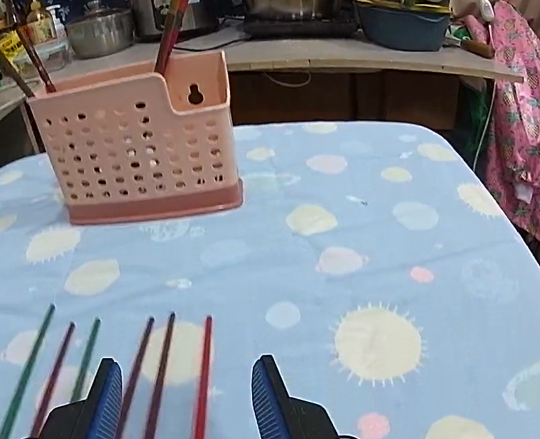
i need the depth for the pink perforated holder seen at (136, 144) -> 362 mm
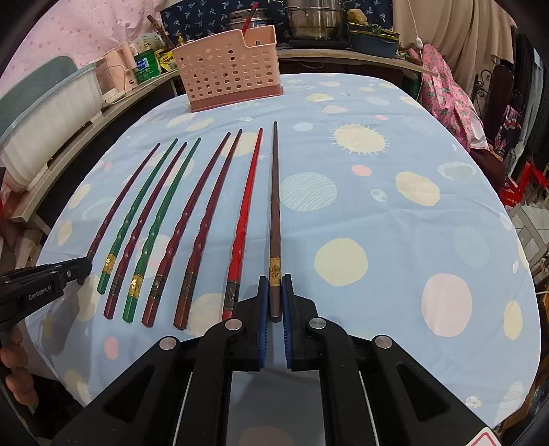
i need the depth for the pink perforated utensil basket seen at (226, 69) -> 284 mm
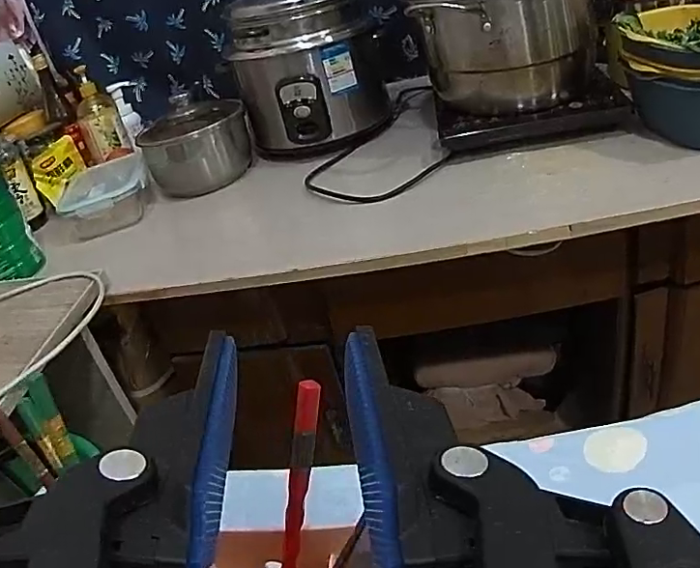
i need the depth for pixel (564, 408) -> 1207 mm
